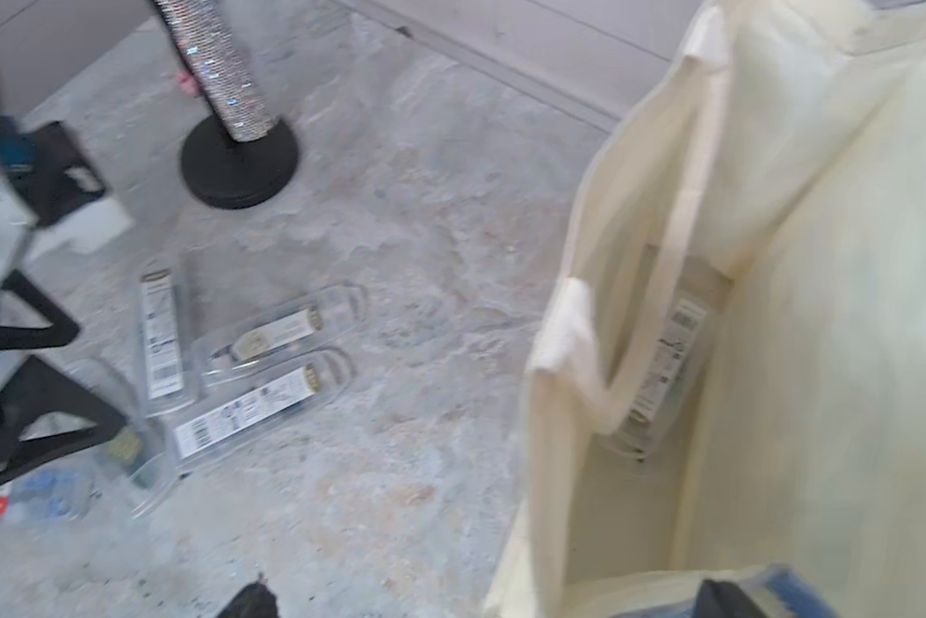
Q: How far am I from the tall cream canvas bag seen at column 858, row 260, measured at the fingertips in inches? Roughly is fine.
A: 13 inches
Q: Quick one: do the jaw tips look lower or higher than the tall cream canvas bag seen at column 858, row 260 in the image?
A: lower
